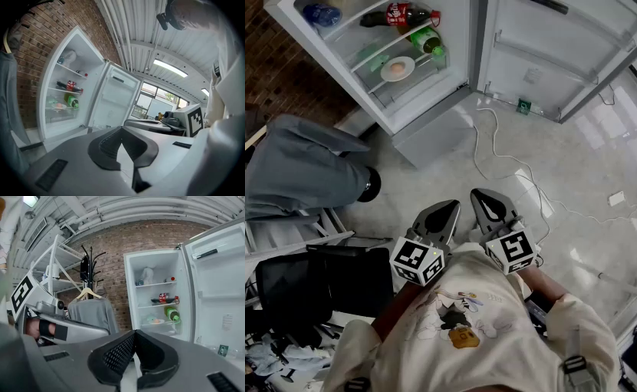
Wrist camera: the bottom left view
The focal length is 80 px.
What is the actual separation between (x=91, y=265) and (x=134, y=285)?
51.8cm

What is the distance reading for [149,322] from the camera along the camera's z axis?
0.671 meters

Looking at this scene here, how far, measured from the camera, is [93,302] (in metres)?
0.727

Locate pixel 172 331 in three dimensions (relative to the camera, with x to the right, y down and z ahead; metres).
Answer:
(0.464, 0.360, 0.566)

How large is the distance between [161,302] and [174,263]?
0.408 meters

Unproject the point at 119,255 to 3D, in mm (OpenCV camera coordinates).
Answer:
(-73, -648, 1193)

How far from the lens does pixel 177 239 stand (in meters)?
0.919

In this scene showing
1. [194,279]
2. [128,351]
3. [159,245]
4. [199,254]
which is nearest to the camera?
[128,351]

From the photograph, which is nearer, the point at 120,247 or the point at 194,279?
the point at 194,279

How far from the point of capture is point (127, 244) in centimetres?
115.5

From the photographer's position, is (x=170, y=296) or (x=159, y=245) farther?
(x=159, y=245)

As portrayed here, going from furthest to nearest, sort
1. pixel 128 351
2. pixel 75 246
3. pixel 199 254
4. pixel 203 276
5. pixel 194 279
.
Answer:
pixel 75 246, pixel 194 279, pixel 203 276, pixel 199 254, pixel 128 351

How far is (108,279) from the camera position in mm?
1229

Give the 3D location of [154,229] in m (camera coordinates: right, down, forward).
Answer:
(0.513, -1.168, 1.033)

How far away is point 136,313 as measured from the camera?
58.4cm

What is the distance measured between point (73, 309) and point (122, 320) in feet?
2.335

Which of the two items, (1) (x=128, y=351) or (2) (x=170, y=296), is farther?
(2) (x=170, y=296)

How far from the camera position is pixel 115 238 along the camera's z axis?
121.8 cm

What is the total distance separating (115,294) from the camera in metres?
1.200

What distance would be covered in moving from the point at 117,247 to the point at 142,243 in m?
0.446

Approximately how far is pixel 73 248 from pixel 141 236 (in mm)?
1516

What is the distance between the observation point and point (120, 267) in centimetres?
118.4

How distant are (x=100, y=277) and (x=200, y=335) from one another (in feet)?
4.694
